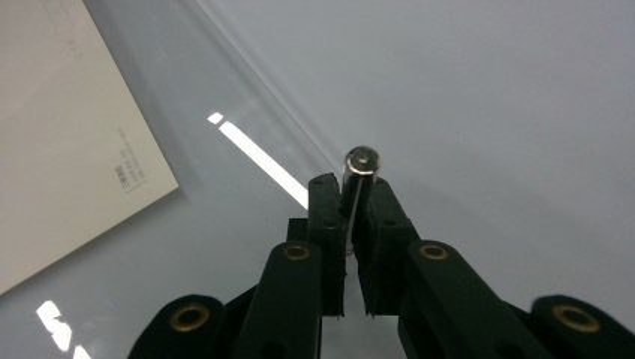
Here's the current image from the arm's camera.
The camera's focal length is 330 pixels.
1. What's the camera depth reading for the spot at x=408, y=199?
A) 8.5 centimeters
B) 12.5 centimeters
B)
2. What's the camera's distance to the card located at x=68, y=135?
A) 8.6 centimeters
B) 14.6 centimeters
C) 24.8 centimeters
B)
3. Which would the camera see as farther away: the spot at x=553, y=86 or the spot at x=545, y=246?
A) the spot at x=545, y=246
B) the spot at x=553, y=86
B)
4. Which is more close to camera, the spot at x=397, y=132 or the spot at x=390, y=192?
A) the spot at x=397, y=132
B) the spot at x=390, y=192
B)
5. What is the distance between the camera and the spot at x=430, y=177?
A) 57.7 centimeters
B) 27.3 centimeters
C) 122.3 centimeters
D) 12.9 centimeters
D)
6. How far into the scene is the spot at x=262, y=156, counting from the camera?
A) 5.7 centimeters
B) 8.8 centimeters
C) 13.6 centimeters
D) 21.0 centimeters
C)
